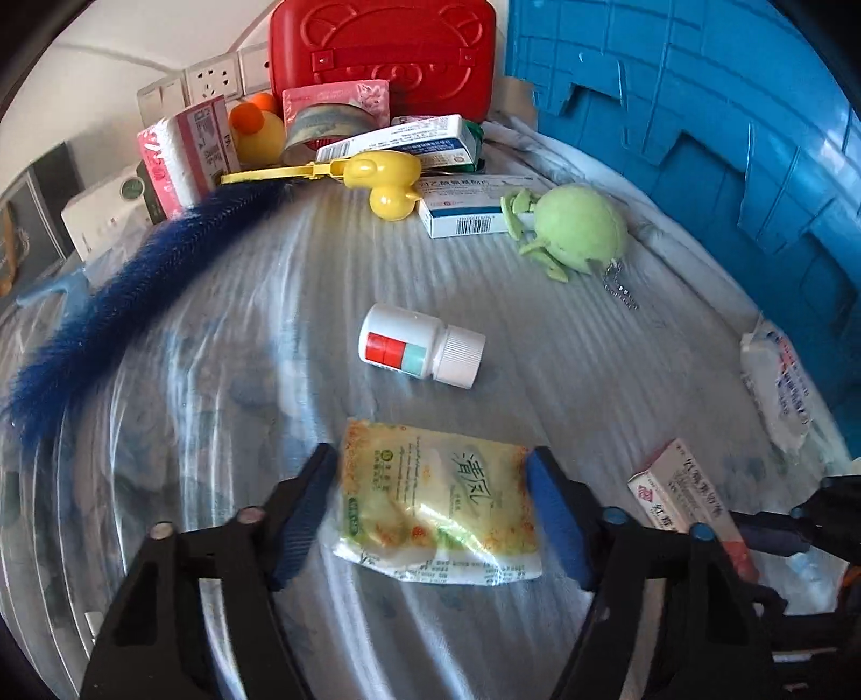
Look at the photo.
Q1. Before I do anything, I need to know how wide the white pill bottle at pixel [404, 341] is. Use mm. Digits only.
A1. 26

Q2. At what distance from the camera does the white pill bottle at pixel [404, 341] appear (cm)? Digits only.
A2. 13.2

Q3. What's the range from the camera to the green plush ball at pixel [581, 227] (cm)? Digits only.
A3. 17.6

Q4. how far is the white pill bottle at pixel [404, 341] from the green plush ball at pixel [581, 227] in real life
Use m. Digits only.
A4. 0.136

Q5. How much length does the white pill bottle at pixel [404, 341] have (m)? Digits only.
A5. 0.050

